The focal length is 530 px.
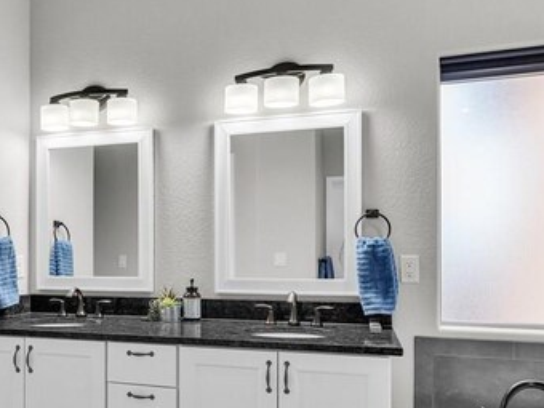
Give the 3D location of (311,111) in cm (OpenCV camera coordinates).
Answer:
(18, -44, 265)

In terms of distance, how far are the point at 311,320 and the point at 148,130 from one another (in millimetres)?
1297

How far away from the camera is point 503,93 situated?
262cm

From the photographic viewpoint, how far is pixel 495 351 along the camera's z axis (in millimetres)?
2340

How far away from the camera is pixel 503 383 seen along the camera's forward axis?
232cm

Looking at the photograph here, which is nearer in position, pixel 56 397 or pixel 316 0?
pixel 56 397

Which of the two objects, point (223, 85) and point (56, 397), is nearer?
point (56, 397)

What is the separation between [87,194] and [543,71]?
2284 mm

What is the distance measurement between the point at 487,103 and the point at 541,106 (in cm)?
22

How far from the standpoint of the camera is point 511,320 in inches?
99.2

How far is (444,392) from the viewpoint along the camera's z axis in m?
2.36

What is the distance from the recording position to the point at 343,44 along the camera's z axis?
8.68ft

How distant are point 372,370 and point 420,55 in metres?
1.46

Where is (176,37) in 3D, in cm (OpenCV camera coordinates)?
(-51, -87, 283)

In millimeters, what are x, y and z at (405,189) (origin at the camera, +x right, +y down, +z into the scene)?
(599, -58, 2514)

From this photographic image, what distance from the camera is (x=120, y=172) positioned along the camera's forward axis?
282 cm

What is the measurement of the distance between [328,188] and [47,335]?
1447mm

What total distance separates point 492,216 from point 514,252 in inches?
7.4

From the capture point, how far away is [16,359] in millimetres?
2151

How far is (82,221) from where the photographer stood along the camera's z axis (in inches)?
112
